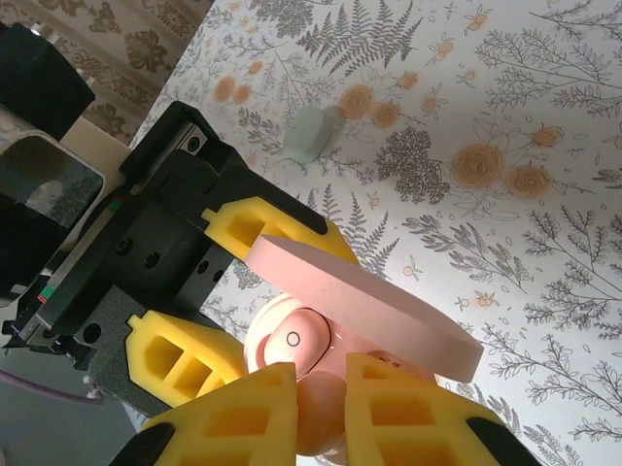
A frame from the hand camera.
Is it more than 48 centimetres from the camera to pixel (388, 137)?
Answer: No
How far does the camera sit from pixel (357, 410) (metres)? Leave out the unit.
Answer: 0.067
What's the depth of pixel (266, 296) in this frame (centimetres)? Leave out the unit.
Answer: 39.4
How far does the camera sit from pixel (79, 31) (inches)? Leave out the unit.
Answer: 22.1
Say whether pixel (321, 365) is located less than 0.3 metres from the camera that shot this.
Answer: Yes
